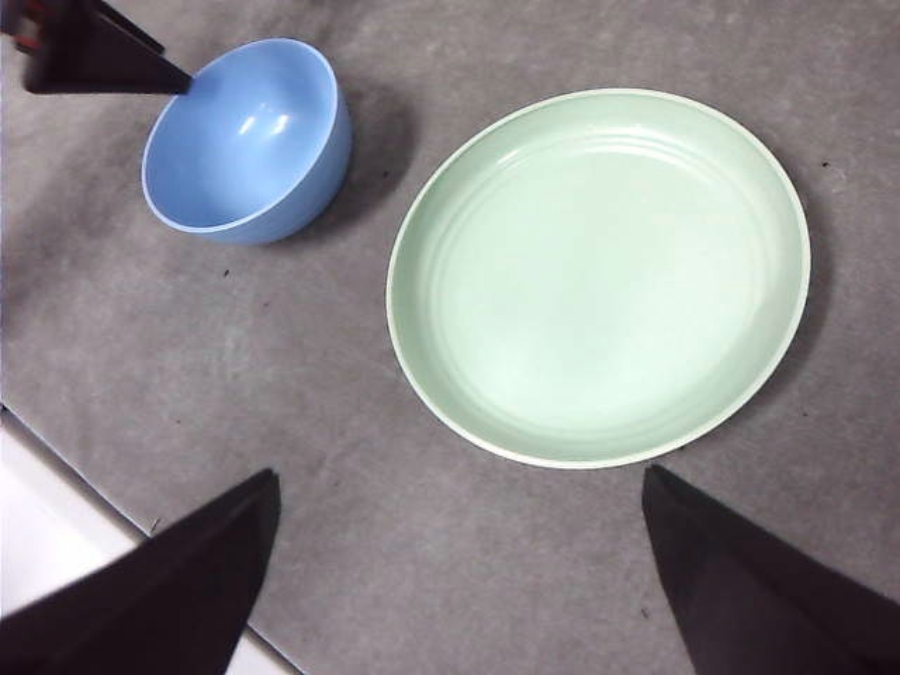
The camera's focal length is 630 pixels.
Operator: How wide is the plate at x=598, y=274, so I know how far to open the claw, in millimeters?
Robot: Probably around 198 mm.
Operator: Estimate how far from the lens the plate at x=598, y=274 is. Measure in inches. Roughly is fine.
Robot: Somewhere near 13 in.
